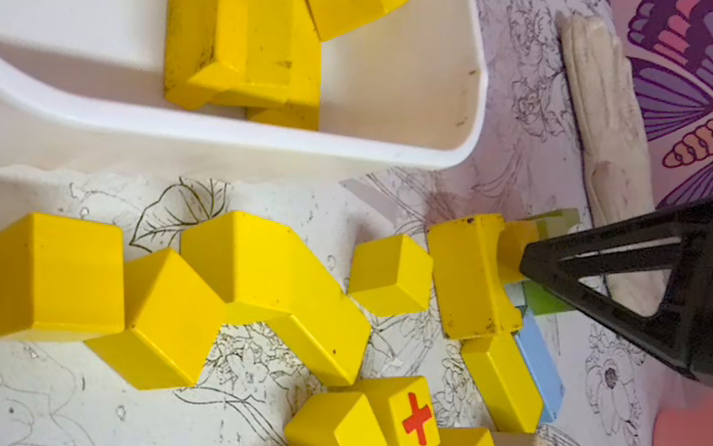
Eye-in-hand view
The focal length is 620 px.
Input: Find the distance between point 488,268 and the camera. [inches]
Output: 14in, roughly.
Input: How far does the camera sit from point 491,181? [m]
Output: 0.45m or so.
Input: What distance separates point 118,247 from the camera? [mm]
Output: About 166mm.
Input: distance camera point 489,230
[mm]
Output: Roughly 366mm from the viewpoint.
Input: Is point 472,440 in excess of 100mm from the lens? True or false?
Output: true
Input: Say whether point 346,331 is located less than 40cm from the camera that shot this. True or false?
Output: true
